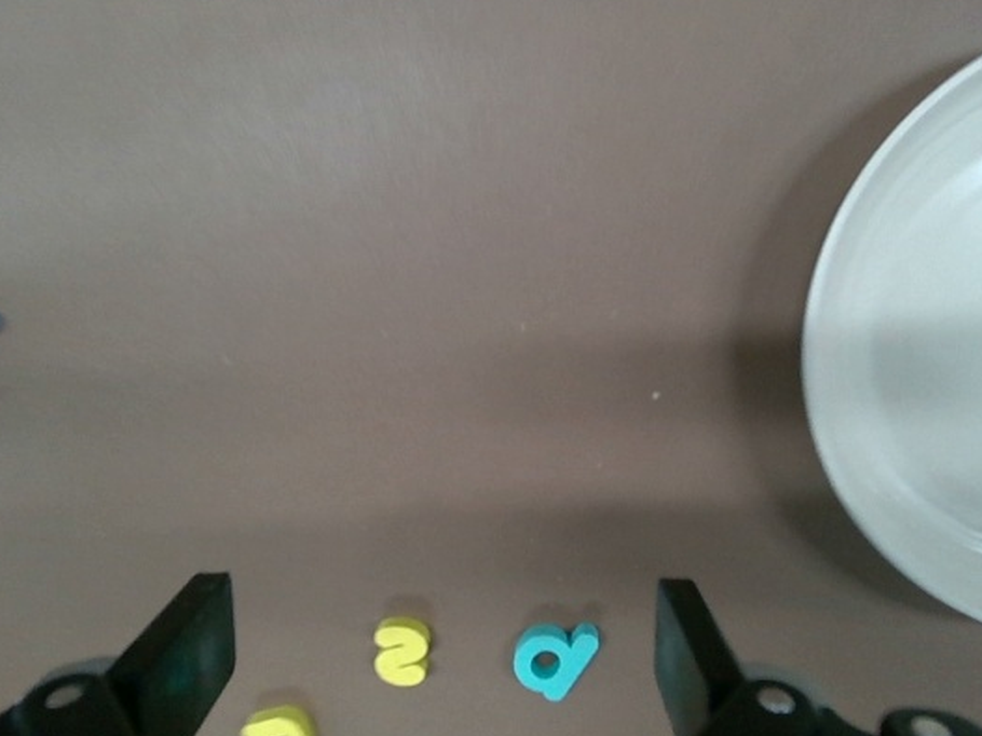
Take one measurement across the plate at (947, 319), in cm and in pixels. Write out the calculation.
Physical span: about 16.1 cm
Opposite edges: (946, 82), (946, 600)
Span in pixels = 600 - 82 = 518 px
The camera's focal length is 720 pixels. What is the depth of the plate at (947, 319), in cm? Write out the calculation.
Depth = focal length * physical span / span in pixels = 720 * 16.1 / 518 = 22.4 cm
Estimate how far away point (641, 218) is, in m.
0.248
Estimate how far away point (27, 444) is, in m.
0.286
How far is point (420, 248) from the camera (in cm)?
25.9
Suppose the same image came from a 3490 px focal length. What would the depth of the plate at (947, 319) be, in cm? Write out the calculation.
Depth = focal length * physical span / span in pixels = 3490 * 16.1 / 518 = 108.5 cm
